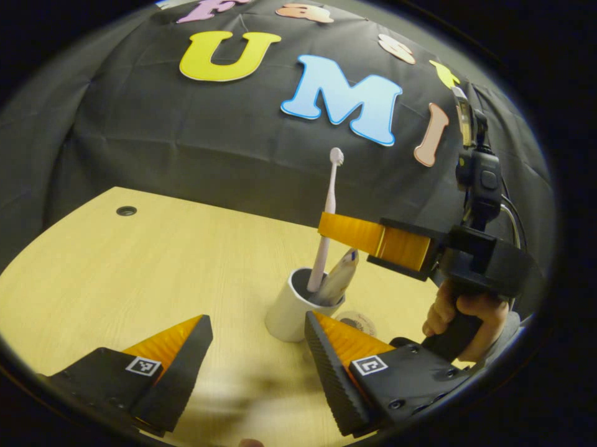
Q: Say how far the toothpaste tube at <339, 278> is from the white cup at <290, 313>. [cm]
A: Around 8.3 cm, point to point.
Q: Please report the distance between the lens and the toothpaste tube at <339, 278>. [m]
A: About 0.205 m from the camera.
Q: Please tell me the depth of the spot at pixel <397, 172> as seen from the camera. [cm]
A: Looks like 65.5 cm.
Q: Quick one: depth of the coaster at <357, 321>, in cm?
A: That's 34.1 cm.
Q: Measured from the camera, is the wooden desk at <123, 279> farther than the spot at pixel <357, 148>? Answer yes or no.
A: No.
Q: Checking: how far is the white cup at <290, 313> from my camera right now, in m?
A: The depth is 0.225 m.
